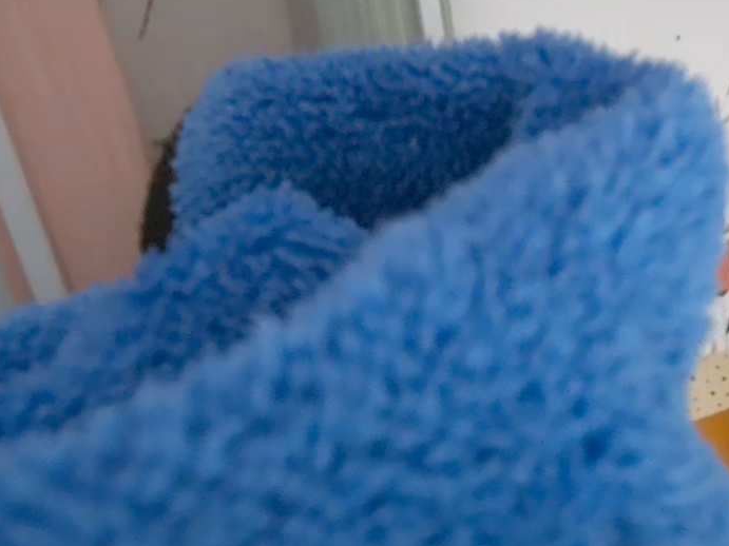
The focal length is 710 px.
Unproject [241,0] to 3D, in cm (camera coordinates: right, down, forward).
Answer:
(-2.0, -4.3, 13.3)

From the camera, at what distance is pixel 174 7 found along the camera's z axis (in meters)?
0.131

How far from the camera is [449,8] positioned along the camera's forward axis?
0.132 m

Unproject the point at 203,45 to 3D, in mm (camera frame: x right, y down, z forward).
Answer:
(-26, -35, 131)

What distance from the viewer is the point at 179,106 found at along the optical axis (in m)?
0.130

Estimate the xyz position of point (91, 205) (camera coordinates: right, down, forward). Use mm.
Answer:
(-42, -9, 120)

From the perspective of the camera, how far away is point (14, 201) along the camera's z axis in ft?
0.397

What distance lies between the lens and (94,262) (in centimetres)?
11.9

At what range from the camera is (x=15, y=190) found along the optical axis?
0.121 meters

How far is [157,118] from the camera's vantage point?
12.9cm

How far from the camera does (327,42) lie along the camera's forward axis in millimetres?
124

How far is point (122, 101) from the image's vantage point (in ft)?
0.404
